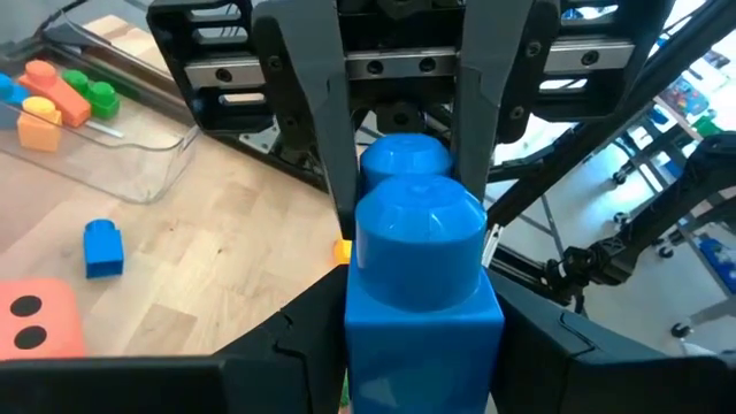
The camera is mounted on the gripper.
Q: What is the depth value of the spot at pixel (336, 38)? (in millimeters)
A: 118
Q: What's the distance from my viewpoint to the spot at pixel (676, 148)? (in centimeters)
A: 362
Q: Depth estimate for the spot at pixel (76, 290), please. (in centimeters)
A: 36
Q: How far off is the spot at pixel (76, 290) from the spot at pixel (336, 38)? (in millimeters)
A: 397
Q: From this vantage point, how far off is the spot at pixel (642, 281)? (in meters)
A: 3.02
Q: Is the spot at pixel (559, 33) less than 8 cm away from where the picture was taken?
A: no
